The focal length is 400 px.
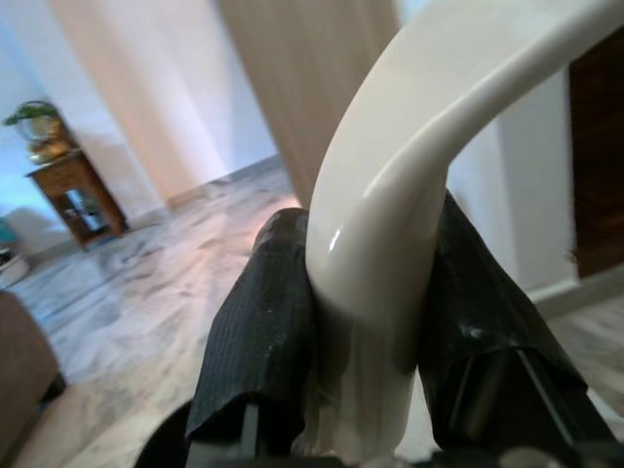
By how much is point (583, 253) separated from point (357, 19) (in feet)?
2.501

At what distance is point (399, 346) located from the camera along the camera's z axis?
6.8 centimetres

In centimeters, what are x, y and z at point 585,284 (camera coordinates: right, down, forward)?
(62.1, 12.6, 89.8)

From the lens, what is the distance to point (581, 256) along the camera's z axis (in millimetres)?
872

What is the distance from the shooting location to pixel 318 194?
64 millimetres

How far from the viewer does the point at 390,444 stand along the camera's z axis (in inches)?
3.44

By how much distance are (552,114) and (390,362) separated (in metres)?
0.863

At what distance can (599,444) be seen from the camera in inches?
2.43

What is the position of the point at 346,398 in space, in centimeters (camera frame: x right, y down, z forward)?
(0.6, 3.3, 7.5)

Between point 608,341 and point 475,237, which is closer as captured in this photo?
point 475,237

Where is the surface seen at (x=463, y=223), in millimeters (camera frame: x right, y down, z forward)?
(28, -1, 74)

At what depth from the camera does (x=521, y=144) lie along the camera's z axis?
2.545 feet

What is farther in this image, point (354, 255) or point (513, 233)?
point (513, 233)

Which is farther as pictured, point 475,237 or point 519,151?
point 519,151

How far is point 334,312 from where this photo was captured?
6.3cm

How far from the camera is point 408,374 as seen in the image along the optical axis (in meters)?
0.075

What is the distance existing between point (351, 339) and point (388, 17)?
1.069m

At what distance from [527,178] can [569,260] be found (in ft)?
0.769

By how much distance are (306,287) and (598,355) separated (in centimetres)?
102.5

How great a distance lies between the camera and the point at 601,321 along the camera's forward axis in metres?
0.909
